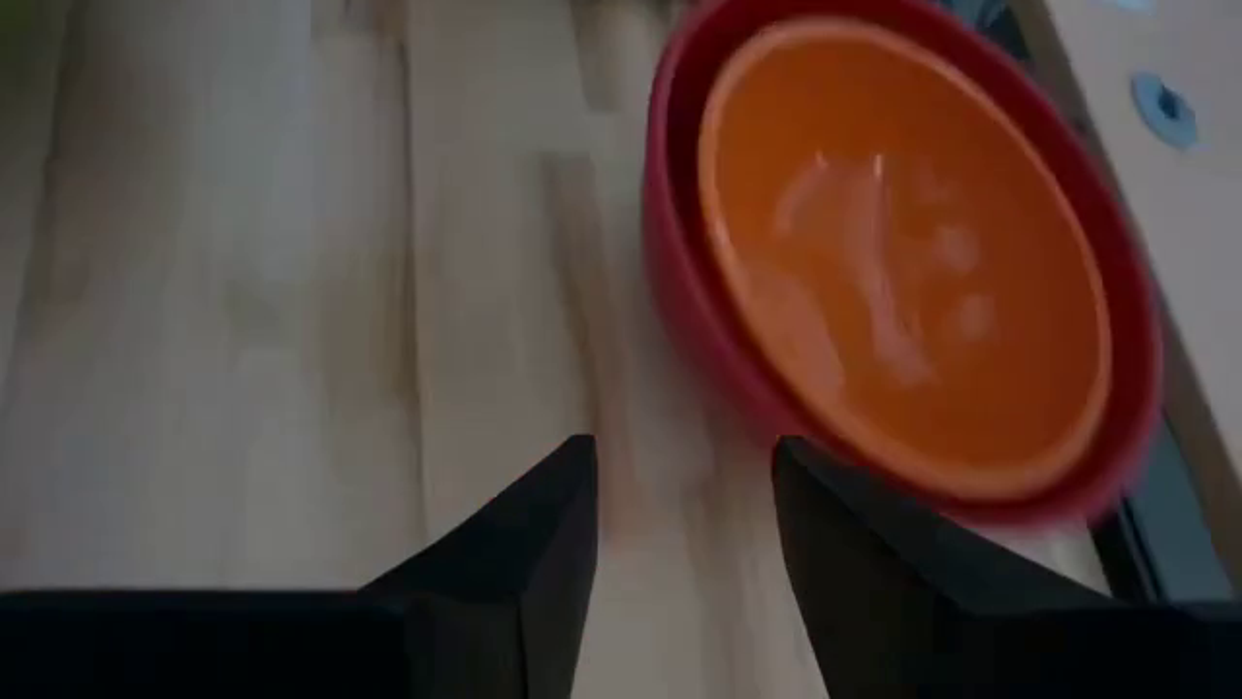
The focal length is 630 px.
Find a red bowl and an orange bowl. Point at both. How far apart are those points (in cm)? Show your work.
Red bowl: pixel (719, 28), depth ≈ 26.5 cm
Orange bowl: pixel (899, 245), depth ≈ 33.5 cm
Offset across the image ≈ 13.3 cm
Depth offset = 33.5 − 26.5 = 7.0 cm
Distance = √(offset across the image² + depth offset²) = √(13.3² + 7.0²) = 15.0 cm
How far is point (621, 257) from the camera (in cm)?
33.4
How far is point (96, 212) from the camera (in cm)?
25.4
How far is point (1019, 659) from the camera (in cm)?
4.9
